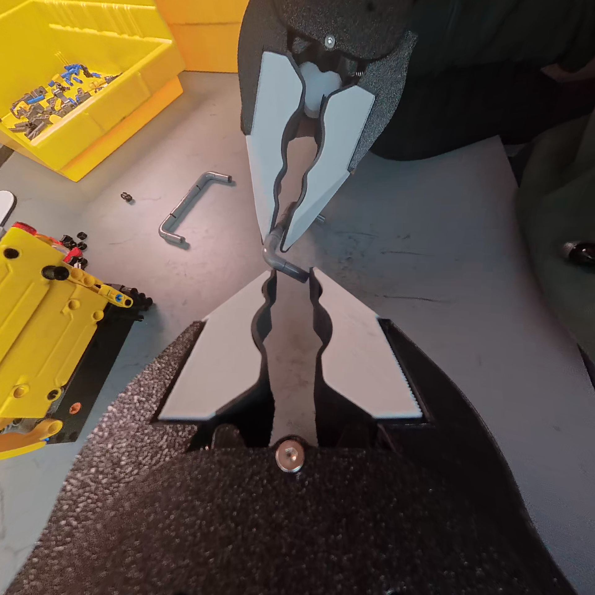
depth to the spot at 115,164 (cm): 29
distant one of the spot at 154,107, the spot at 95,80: spot at 95,80
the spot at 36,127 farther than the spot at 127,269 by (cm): 12
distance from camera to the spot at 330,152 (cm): 15
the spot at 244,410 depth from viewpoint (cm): 7
